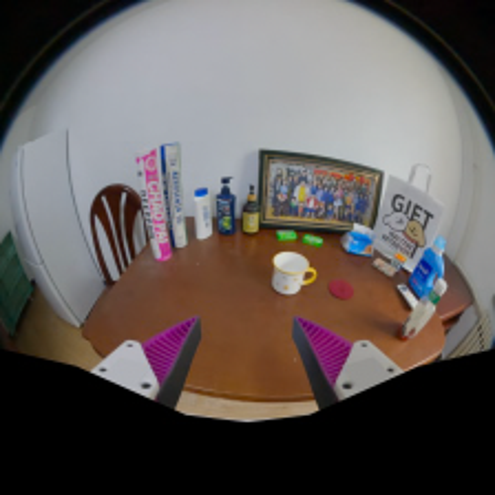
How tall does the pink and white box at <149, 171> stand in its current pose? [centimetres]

35.2

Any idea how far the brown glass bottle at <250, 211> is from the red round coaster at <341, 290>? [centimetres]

44.3

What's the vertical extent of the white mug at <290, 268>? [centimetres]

9.0

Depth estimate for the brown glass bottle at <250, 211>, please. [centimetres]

74.7

